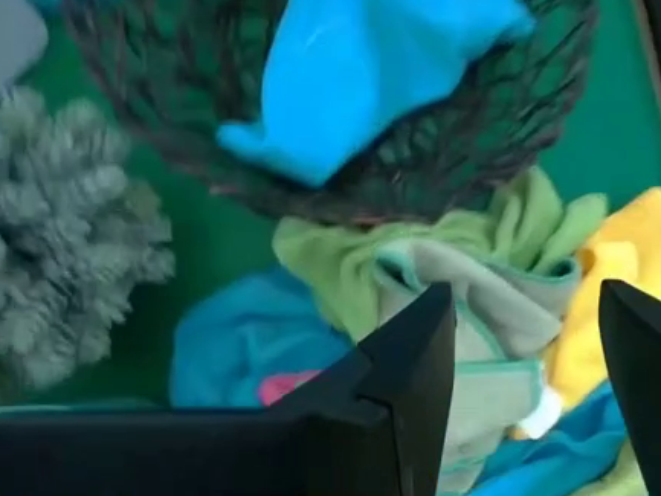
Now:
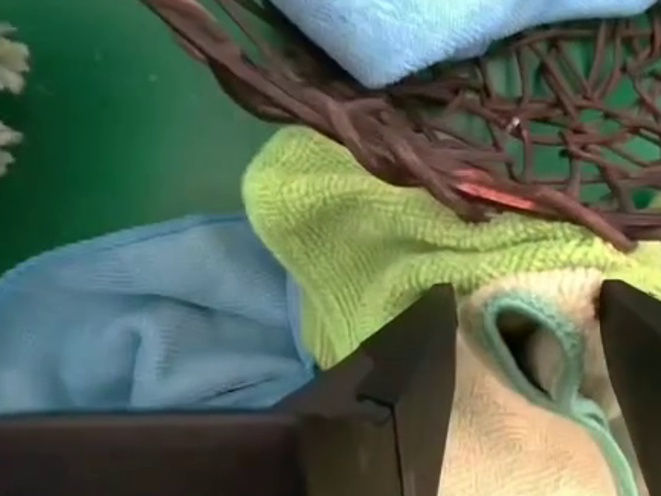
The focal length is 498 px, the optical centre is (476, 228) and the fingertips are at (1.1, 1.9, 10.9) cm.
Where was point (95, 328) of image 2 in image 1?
[223, 339]
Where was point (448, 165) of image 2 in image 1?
[350, 211]
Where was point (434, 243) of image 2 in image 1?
[354, 246]
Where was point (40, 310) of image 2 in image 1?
[197, 336]
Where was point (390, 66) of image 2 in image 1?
[322, 176]
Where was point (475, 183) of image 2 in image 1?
[361, 216]
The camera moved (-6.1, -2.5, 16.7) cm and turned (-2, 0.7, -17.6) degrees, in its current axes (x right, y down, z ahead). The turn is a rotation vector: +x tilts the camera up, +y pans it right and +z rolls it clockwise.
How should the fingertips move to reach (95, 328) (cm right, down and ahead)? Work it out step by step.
Same point in image 1: (223, 339)
Lens distortion: small
Without the rotation = (223, 339) rotated by (2, -0.7, 17.6) degrees = (197, 239)
Shift in x = 197 - 95 = 102 px
Pixels from centre = 197 - 476 = -279 px
Depth = (focal length * move right - pixels from centre * move ahead) / shift = (498 * (-6.1) - (-279) * 16.7) / 102 = (-3037.8 - (-4659.3)) / 102 = 1621.5 / 102 = 15.9 cm
Right of the camera: about -12.3 cm
Down from the camera: about 3.3 cm
From the fingertips = (right, down, depth) - fingertips = (-12.3, 3.3, 15.9) - (1.1, 1.9, 10.9) = (-13.4, 1.4, 5.0) cm
Between the fingers? no
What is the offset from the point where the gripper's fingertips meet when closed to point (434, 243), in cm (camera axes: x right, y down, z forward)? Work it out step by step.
Same point in image 1: (354, 246)
Lens distortion: small
Without the rotation = (354, 246) rotated by (2, -0.7, 17.6) degrees = (350, 190)
Shift in x = 350 - 434 = -84 px
Pixels from centre = 350 - 476 = -126 px
Depth = (focal length * move right - pixels from centre * move ahead) / shift = (498 * (-6.1) - (-126) * 16.7) / (-84) = (-3037.8 - (-2104.2)) / (-84) = -933.6 / (-84) = 11.1 cm
Right of the camera = (x - centre x) * depth / focal length = (434 - 476) * 11.1 / 498 = -0.9 cm
Down from the camera = (y - centre y) * depth / focal length = (243 - 228) * 11.1 / 498 = 0.3 cm
From the fingertips = (right, down, depth) - fingertips = (-0.9, 0.3, 11.1) - (1.1, 1.9, 10.9) = (-2.0, -1.6, 0.2) cm
Between the fingers? maybe
